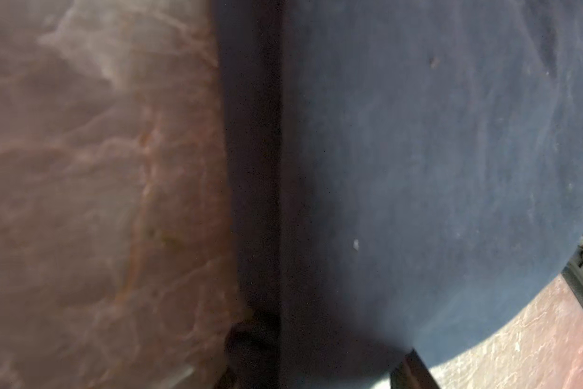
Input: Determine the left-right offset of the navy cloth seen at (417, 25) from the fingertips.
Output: Measured left/right from the fingertips, the navy cloth sits 0.023 m right.
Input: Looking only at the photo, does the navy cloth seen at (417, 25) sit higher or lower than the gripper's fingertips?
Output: The navy cloth seen at (417, 25) is higher in the photo.
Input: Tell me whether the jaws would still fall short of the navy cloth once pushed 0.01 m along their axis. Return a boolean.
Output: true
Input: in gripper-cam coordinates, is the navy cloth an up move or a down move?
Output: In the wrist camera image, pointing straight at the navy cloth requires the gripper to move up.
